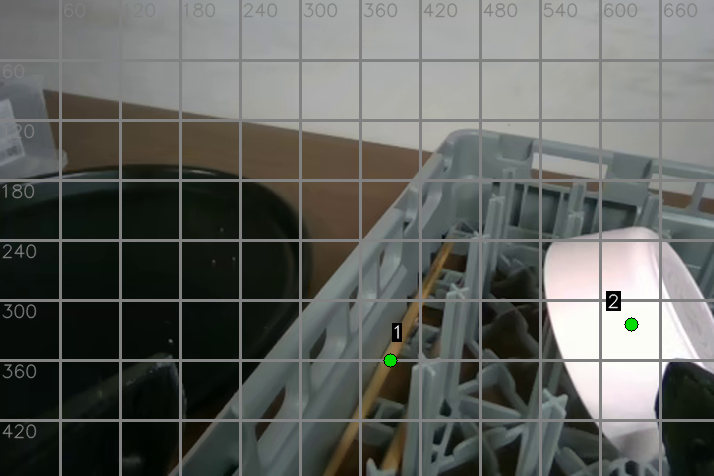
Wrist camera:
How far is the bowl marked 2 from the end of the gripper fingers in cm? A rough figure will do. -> 15
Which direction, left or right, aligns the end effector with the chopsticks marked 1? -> left
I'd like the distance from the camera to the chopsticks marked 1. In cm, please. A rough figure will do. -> 29
